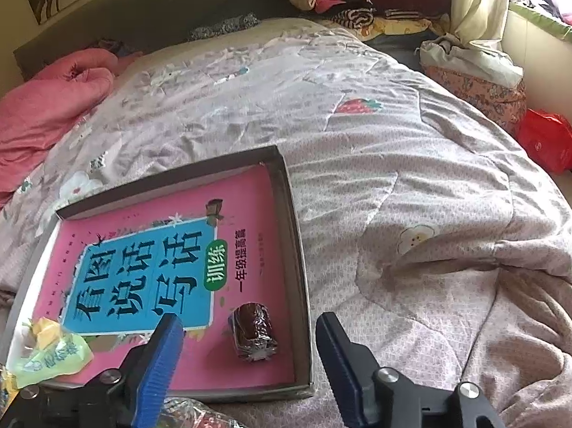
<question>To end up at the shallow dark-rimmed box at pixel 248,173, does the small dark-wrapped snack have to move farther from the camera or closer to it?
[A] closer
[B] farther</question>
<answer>B</answer>
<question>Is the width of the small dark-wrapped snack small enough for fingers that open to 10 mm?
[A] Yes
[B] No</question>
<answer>B</answer>
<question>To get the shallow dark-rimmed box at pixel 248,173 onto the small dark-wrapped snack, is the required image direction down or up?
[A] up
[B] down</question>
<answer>B</answer>
